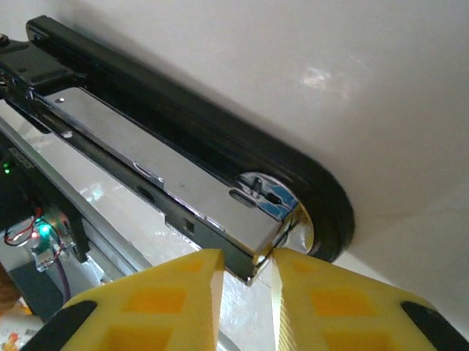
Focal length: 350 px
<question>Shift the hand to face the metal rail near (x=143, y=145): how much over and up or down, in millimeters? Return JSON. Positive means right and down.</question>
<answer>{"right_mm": -32, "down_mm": -24}</answer>
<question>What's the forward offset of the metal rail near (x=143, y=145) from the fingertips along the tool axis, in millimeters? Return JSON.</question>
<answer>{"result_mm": 24}</answer>
